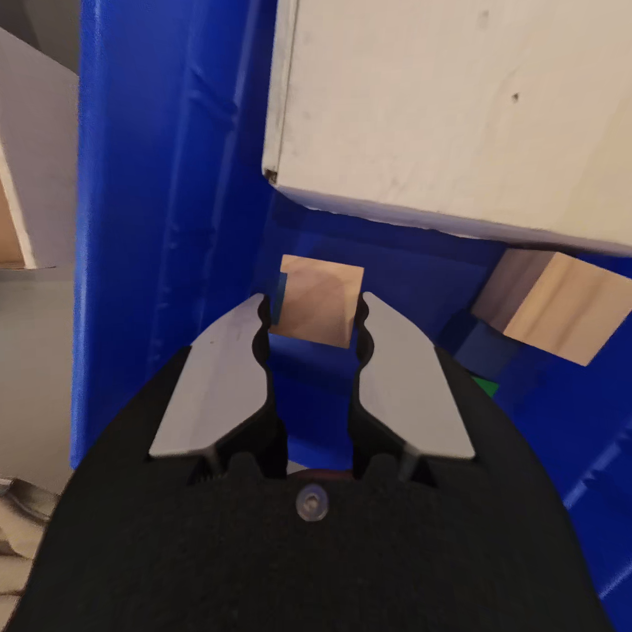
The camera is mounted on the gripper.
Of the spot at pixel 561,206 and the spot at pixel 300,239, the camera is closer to the spot at pixel 561,206.
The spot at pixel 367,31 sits 86 millimeters from the camera.
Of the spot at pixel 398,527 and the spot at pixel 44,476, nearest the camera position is the spot at pixel 398,527.
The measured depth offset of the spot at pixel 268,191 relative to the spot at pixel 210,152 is 53 millimeters.
